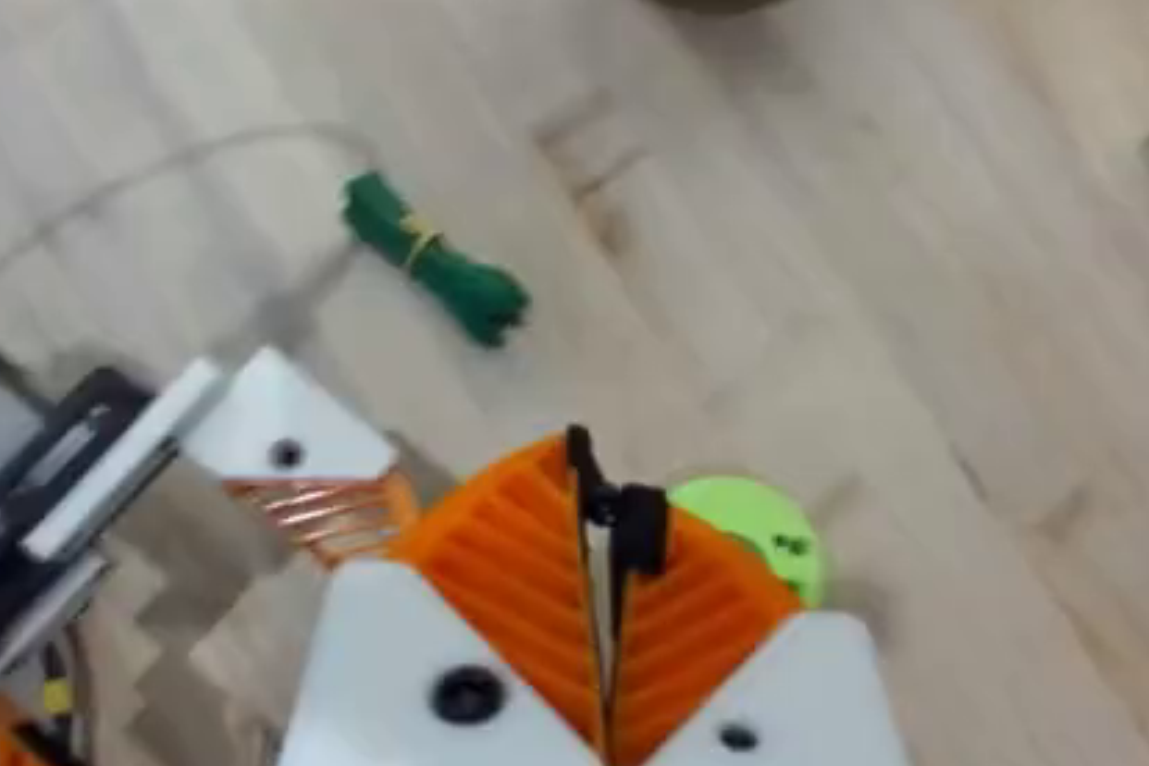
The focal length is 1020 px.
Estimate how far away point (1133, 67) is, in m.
0.505
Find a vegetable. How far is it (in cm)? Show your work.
Pixel: (431, 253)
Opposite edges: (347, 179), (515, 328)
Size in pixels = √((515 - 347)² + (328 - 179)²) = 225 px
Actual size ≈ 10.2 cm
Distance = focal length · actual size / size in pixels = 1020 · 10.2 / 225 = 46.2 cm
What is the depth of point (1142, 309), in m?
0.488
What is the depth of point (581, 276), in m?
0.486
